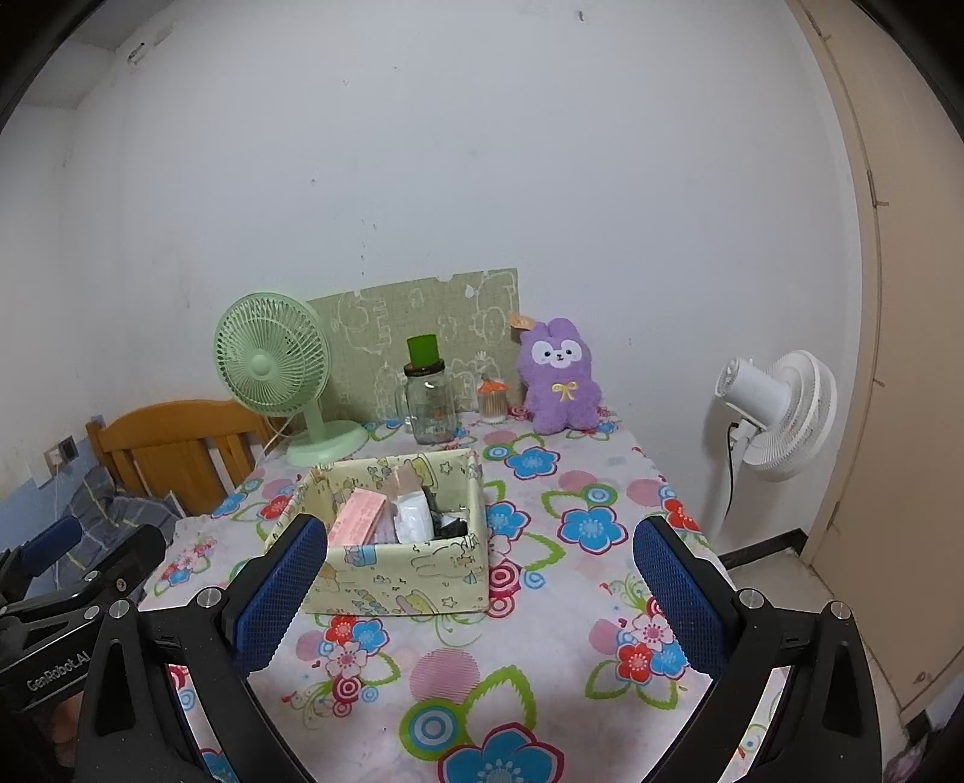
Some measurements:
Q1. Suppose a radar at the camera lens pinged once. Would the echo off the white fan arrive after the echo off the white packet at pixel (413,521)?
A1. yes

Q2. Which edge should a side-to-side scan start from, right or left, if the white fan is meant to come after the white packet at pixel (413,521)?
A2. left

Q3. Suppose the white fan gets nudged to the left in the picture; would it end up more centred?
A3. yes

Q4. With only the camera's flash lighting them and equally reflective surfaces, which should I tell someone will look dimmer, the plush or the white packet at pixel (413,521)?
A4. the plush

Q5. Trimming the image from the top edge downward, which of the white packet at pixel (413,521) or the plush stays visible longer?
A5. the white packet

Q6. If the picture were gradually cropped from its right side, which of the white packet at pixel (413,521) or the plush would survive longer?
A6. the white packet

